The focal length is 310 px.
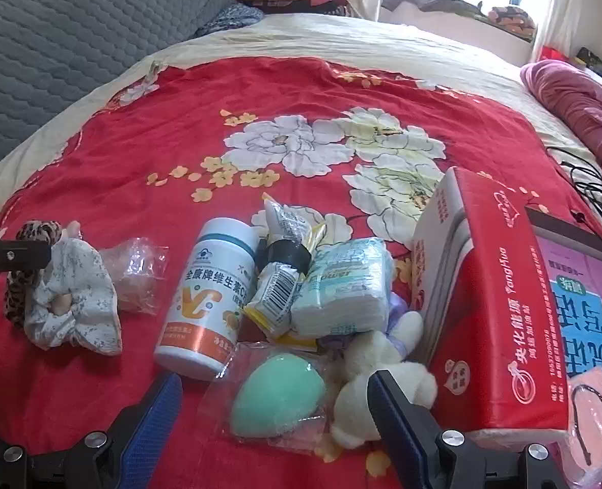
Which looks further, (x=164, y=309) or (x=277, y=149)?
(x=277, y=149)

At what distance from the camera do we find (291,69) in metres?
0.543

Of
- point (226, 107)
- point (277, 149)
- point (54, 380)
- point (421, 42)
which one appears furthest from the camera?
point (421, 42)

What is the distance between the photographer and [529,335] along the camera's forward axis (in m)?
0.122

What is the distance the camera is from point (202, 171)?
0.334 m

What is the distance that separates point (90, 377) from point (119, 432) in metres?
0.149

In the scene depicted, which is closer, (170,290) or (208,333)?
(208,333)

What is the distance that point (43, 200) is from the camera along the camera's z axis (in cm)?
31.4

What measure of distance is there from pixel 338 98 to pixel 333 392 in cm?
45.0

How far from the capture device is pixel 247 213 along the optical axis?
0.286m

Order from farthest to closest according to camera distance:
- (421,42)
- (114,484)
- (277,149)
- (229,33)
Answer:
(421,42), (229,33), (277,149), (114,484)

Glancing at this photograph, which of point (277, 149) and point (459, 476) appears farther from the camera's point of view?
point (277, 149)

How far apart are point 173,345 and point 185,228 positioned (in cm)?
13.6

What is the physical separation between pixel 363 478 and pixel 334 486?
1.8 centimetres

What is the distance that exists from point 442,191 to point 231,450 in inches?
8.53

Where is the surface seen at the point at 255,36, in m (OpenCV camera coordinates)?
(-0.134, -0.712, 0.887)

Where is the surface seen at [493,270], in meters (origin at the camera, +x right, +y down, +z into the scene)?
(0.103, 0.010, 0.146)

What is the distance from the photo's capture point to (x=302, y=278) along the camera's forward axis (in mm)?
203

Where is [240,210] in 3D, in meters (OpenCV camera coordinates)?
(-0.056, -0.033, 0.289)

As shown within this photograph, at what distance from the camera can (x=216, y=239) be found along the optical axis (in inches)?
8.30

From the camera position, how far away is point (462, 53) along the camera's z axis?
1.029m

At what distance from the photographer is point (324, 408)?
0.152 metres

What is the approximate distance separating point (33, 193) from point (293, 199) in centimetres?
37.1
